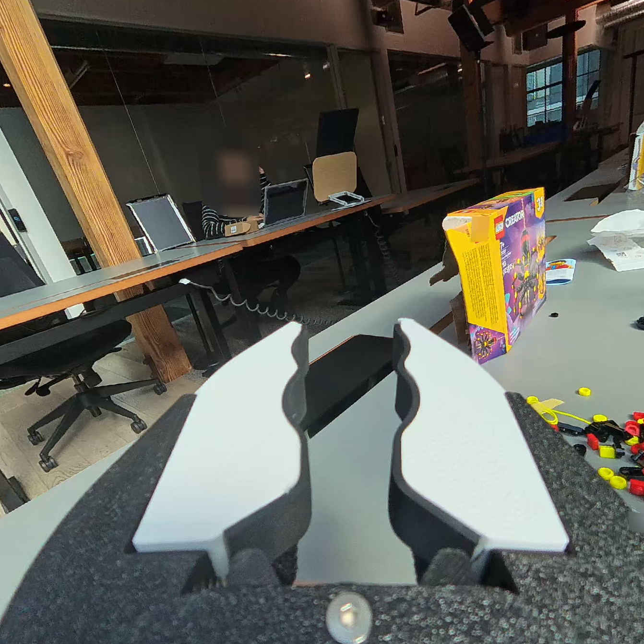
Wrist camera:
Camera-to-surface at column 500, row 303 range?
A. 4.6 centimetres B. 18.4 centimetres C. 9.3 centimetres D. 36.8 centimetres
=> D
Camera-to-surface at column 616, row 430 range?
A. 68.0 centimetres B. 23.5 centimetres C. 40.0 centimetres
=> B
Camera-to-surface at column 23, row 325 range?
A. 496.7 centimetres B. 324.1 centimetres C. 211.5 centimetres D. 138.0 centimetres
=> D
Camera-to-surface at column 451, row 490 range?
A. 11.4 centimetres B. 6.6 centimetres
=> B
